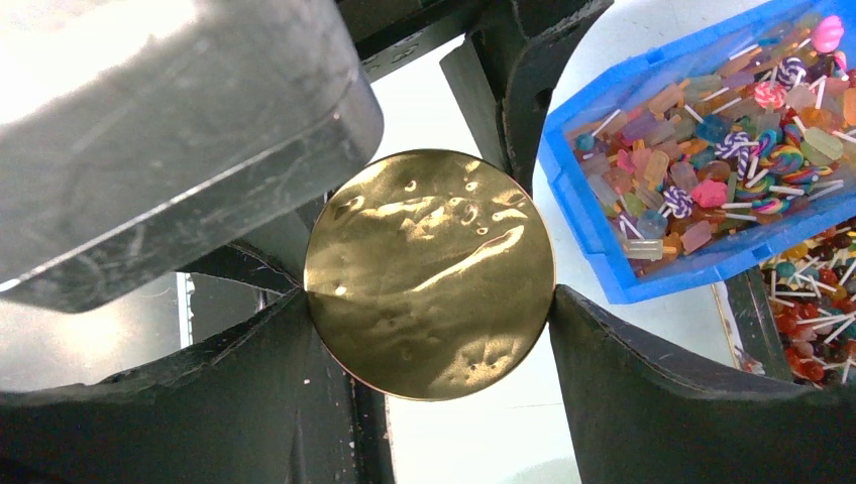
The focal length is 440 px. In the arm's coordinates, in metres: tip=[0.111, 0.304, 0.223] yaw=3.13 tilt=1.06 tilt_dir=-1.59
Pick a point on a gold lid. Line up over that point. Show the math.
Gold lid: at (429, 277)
Where the gripper would land: (429, 294)
Error right in the image: about 0.000 m
Error up in the image: about 0.004 m
Image right, in the arm's axes = (cos(yaw), sin(yaw)) = (cos(3.13), sin(3.13)) = (-1.000, 0.012)
Image up, in the arm's axes = (-sin(yaw), cos(yaw)) = (-0.012, -1.000)
Move = error right * image right + error up * image up = 0.000 * (-1.000, 0.012) + 0.004 * (-0.012, -1.000) = (0.000, -0.004) m
Goal = tip + move = (0.111, 0.304) + (0.000, -0.004) = (0.111, 0.300) m
Distance to move = sqrt(0.000^2 + (-0.004)^2) = 0.004 m
Lined up already (within 0.02 m)? 0.004 < 0.02, so yes
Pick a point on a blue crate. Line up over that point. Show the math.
Blue crate: at (693, 55)
Where the gripper would land: (429, 294)
Error right in the image: about 0.187 m
Error up in the image: about 0.172 m
Image right, in the arm's axes = (cos(yaw), sin(yaw)) = (cos(3.13), sin(3.13)) = (-1.000, 0.012)
Image up, in the arm's axes = (-sin(yaw), cos(yaw)) = (-0.012, -1.000)
Move = error right * image right + error up * image up = 0.187 * (-1.000, 0.012) + 0.172 * (-0.012, -1.000) = (-0.189, -0.170) m
Goal = tip + move = (0.111, 0.304) + (-0.189, -0.170) = (-0.078, 0.134) m
Distance to move = sqrt((-0.189)^2 + (-0.170)^2) = 0.254 m
Lined up already (within 0.02 m)? 0.254 >= 0.02, so no
